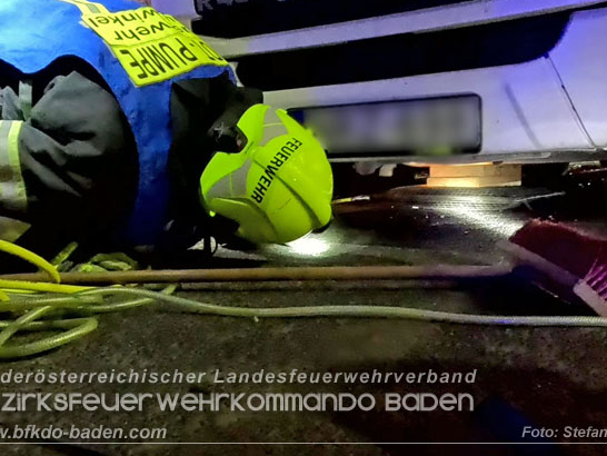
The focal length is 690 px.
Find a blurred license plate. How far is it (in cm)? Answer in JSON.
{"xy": [398, 126], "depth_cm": 167.5}
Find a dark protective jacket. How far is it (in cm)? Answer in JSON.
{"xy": [25, 121], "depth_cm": 149.5}
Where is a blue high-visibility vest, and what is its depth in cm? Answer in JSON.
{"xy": [71, 31], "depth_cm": 147.0}
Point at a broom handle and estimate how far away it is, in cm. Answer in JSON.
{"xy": [238, 274], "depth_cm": 143.0}
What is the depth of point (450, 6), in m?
1.549
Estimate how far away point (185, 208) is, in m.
1.605
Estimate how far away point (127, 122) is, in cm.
145.7
